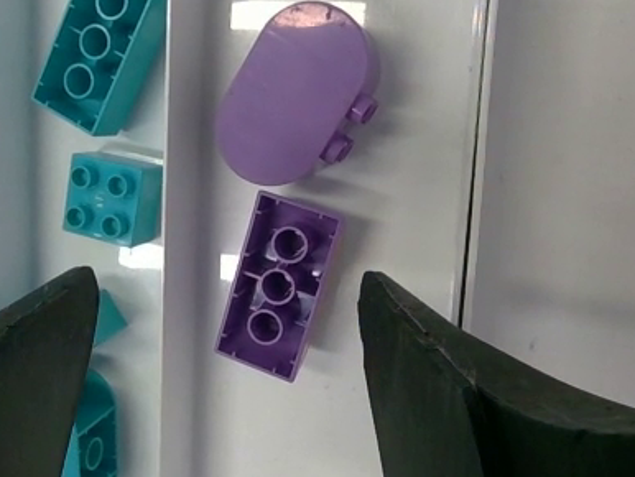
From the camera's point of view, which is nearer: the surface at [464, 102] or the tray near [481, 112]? the tray near [481, 112]
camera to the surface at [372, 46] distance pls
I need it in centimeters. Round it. 23cm
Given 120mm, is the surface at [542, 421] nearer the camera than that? yes
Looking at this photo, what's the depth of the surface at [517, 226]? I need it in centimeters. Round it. 24cm
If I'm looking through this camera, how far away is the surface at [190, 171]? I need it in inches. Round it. 10in
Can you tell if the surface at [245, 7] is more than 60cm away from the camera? no
